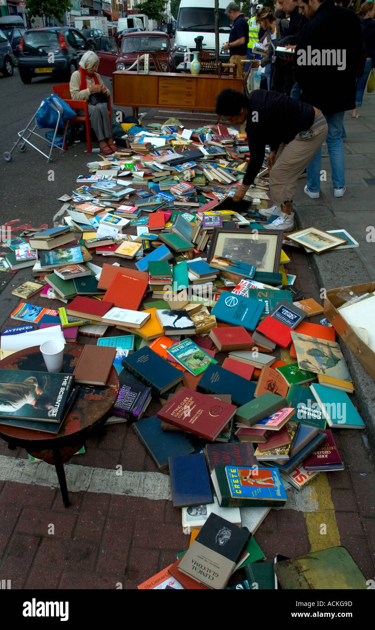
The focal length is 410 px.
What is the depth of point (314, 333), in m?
3.229
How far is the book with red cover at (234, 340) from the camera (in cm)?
306.1
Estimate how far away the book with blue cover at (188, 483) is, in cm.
216.8
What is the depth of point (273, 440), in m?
2.262
